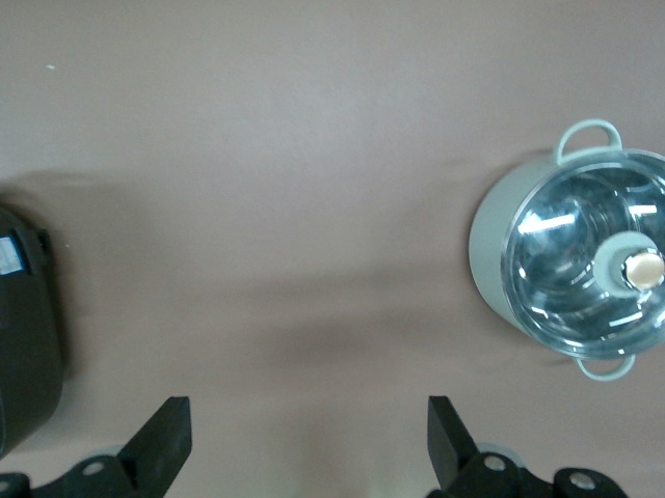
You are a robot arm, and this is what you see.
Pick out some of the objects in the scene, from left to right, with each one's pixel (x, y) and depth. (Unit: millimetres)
1. black plastic device: [31, 368], 516 mm
2. pot with glass lid: [566, 248], 555 mm

